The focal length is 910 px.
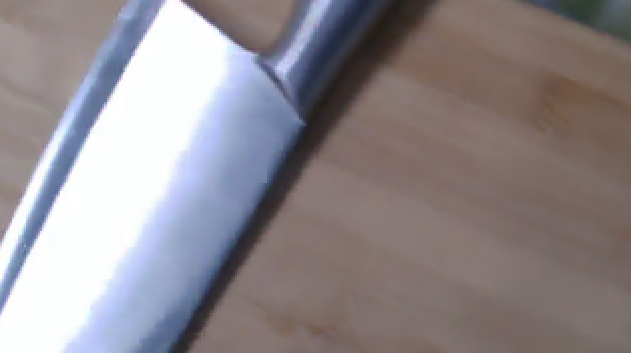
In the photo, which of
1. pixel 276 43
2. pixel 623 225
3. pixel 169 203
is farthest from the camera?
pixel 169 203

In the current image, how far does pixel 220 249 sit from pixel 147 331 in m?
0.043

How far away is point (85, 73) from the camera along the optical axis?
0.347m

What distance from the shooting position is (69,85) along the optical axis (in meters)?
0.350

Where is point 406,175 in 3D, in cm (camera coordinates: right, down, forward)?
(3.1, 0.0, 31.2)

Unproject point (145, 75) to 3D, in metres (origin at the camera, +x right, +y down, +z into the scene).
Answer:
(-0.060, -0.036, 0.334)

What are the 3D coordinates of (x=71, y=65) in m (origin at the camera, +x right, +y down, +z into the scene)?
(-0.089, -0.041, 0.349)

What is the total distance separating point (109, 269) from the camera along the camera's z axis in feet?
1.137

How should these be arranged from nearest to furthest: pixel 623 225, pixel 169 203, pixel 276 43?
pixel 623 225 < pixel 276 43 < pixel 169 203

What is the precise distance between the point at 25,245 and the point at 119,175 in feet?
0.165

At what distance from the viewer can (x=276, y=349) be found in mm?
334

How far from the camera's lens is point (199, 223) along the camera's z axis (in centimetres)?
33.3

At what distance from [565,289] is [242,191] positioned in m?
0.118

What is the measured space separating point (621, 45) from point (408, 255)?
0.101 m

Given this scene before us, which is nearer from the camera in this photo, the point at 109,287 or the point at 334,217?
the point at 334,217

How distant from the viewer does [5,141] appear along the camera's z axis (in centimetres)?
36.2

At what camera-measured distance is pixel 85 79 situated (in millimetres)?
347

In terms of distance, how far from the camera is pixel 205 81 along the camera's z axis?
1.063 ft

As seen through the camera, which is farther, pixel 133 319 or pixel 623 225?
pixel 133 319

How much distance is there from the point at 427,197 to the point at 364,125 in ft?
0.109

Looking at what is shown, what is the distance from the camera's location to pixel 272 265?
0.331 meters

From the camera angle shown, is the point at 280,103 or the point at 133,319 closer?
the point at 280,103
